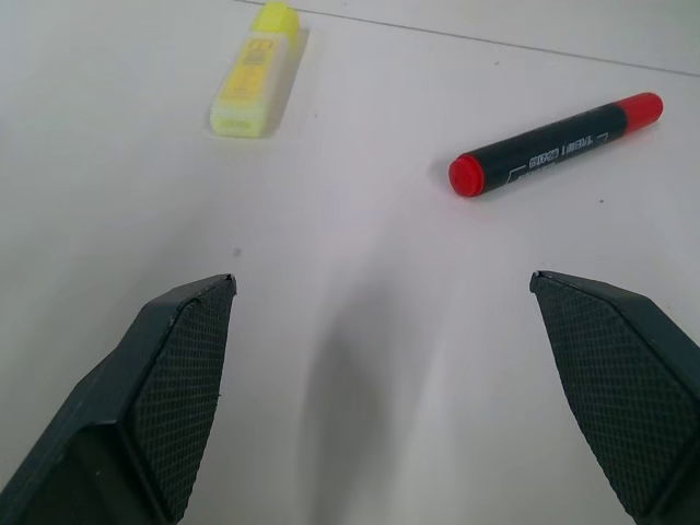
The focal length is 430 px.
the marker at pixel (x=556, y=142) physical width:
0.02 meters.
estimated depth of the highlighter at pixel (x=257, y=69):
0.22 meters.
